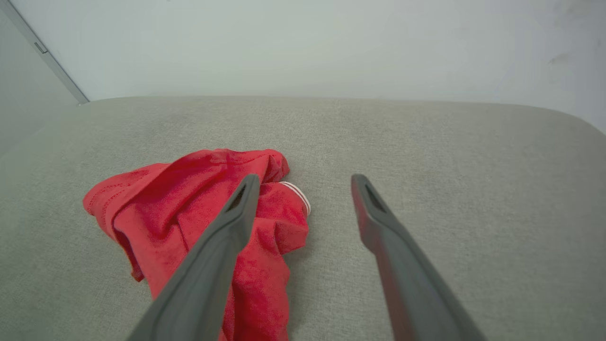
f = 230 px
If you measured from the camera, how much farther would the surface at (120, 91) be than the surface at (239, 45)? In centimetres, please. Use a full sentence.
Answer: The additional distance from the camera to the surface at (120, 91), beyond the surface at (239, 45), is 20.2 cm.
What's the camera's distance to the surface at (407, 211)? In centimetres, please. Use a full sentence.
Answer: The z-distance from the camera to the surface at (407, 211) is 23.8 cm.
How do the surface at (287, 77) and the surface at (339, 136) compare, which is closer to the camera? Use a full sentence.
Answer: Comparing the surface at (287, 77) and the surface at (339, 136), the smaller distance from the camera belongs to the surface at (339, 136).
For this image, determine the depth of the surface at (552, 48). In centimetres, please. Use a full sentence.
Answer: The surface at (552, 48) appears at a camera distance of 42.8 cm.
What is the distance between the camera and the surface at (374, 87)? In centimetres, please. Use a full sentence.
Answer: The photo places the surface at (374, 87) at a depth of 57.0 cm.
Please estimate how far the surface at (287, 77) lies from the surface at (552, 48). In centimetres, please. Use a full sentence.
Answer: From the surface at (287, 77) to the surface at (552, 48) it is 56.5 cm.
